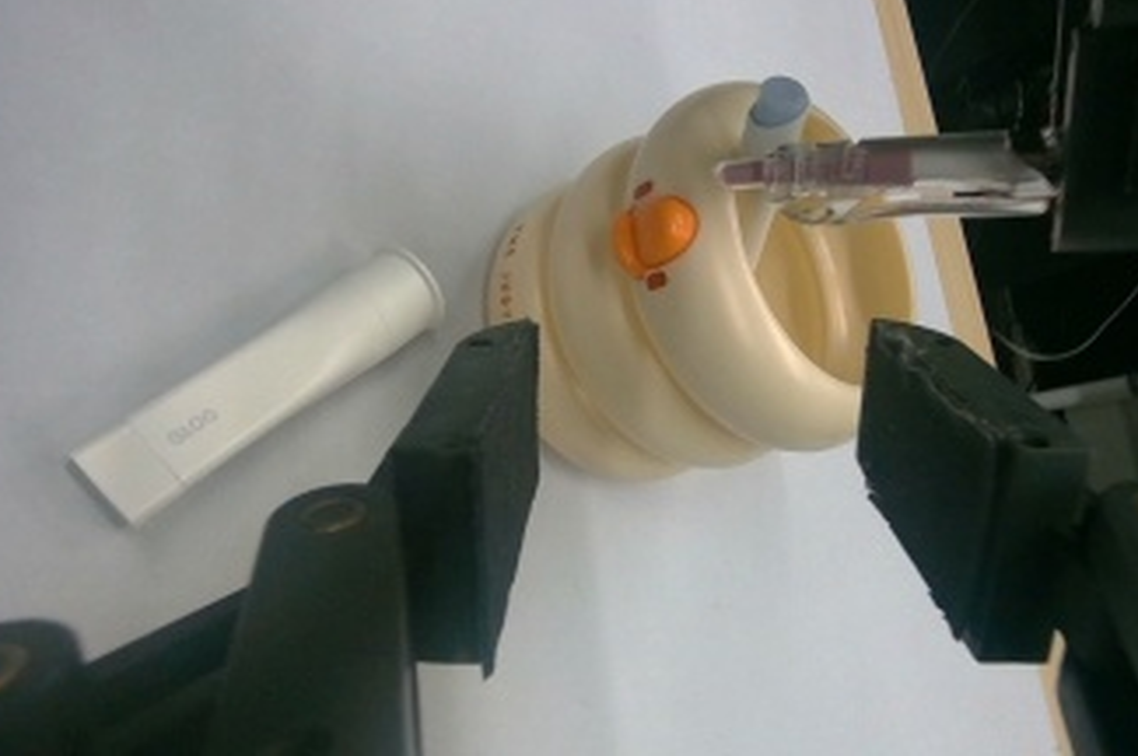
To grasp the white glue stick at (152, 456), the gripper must open about two centimetres.
From the lens, the white glue stick at (152, 456) is about sixteen centimetres away.
The estimate for the length of the white glue stick at (152, 456) is nine centimetres.
